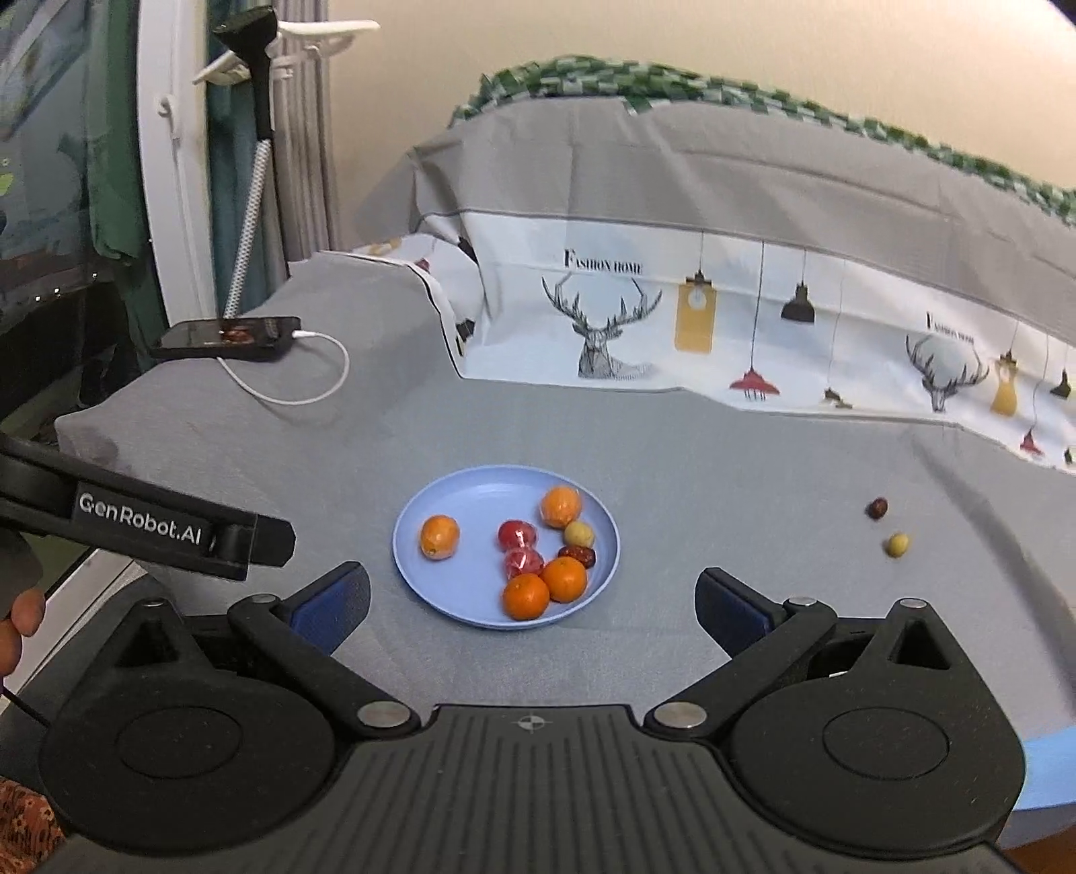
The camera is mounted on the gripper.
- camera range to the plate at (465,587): 40.3 cm
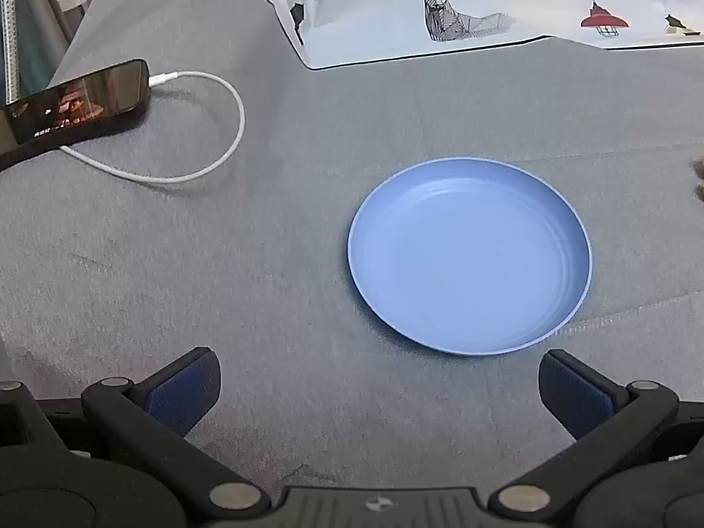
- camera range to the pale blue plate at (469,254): 39.9 cm
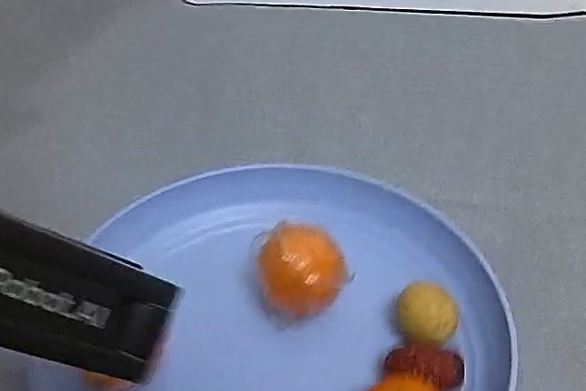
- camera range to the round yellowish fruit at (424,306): 27.9 cm
